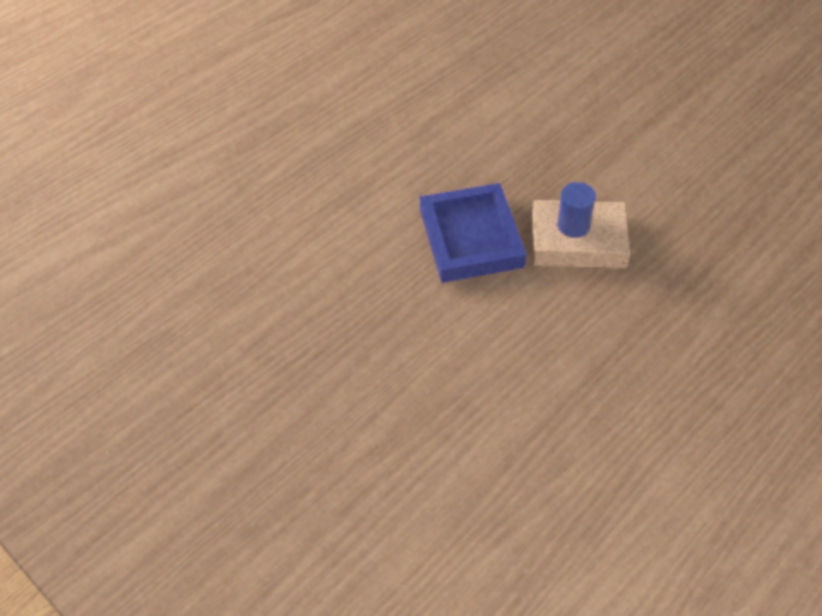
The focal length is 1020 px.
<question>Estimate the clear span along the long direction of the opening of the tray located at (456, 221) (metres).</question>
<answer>0.06</answer>
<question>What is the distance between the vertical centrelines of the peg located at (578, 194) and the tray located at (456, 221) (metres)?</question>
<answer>0.08</answer>
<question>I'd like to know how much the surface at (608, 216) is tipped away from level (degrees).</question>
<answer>0</answer>
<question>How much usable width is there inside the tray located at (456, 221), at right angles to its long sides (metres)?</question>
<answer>0.05</answer>
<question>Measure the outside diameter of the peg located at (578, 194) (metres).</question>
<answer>0.03</answer>
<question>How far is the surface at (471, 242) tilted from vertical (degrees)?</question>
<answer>90</answer>
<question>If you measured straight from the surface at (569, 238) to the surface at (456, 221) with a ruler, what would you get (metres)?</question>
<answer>0.09</answer>
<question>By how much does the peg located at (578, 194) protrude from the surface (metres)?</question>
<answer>0.04</answer>
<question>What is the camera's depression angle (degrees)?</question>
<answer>54</answer>
